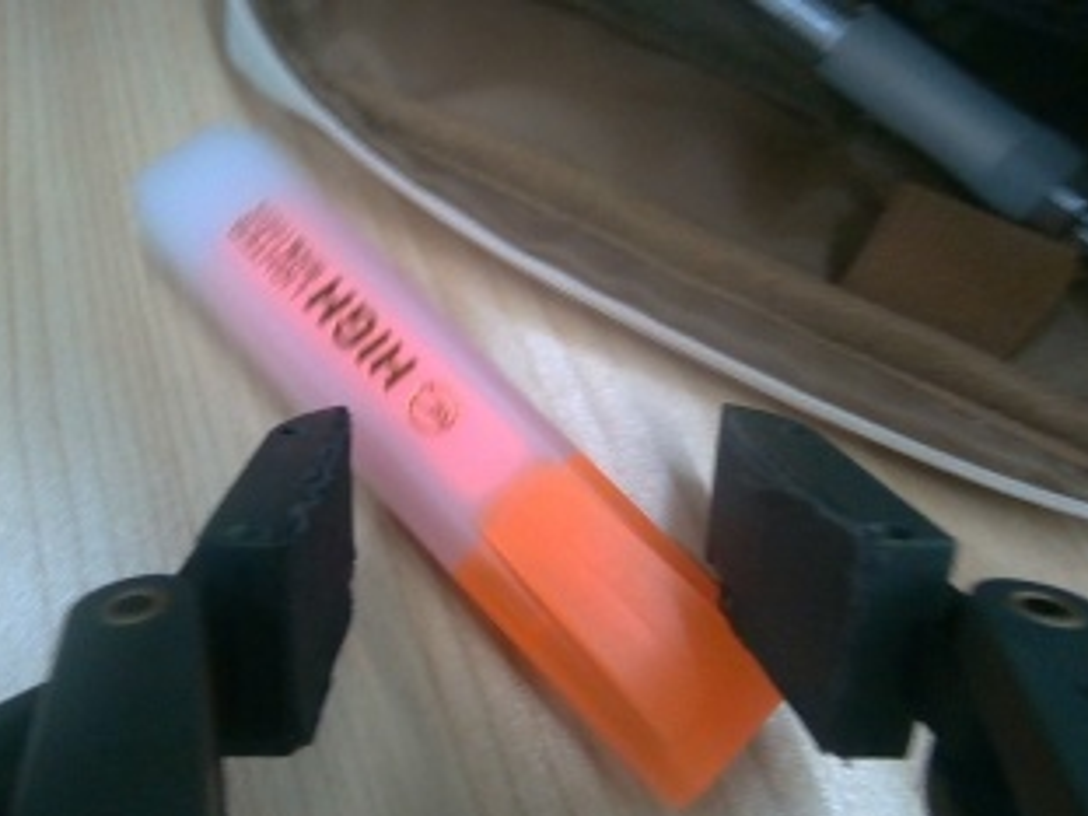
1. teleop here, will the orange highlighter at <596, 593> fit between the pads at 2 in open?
yes
